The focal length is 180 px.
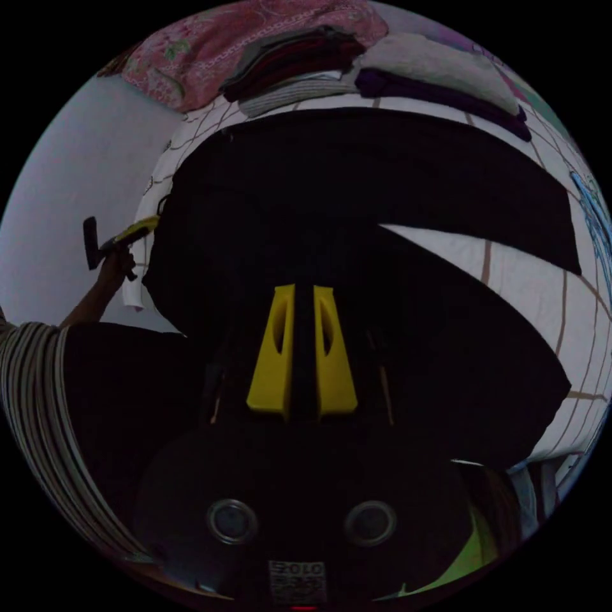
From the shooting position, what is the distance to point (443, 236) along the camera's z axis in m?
0.159

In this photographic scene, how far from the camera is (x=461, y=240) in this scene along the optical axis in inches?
5.93

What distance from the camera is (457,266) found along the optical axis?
0.520ft
